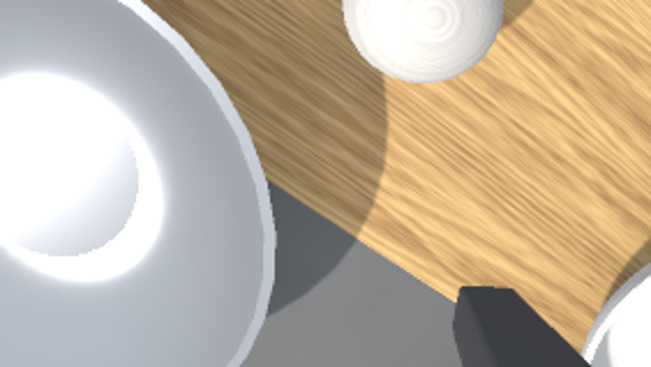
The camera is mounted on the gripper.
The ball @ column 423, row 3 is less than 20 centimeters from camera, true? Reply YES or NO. YES
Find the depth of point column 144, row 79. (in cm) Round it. 20 centimeters
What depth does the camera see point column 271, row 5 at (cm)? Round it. 20 centimeters
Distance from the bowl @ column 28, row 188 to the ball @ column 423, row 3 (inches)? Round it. 6 inches
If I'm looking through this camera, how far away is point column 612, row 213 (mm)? 233 millimeters
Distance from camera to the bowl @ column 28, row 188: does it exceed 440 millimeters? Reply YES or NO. NO
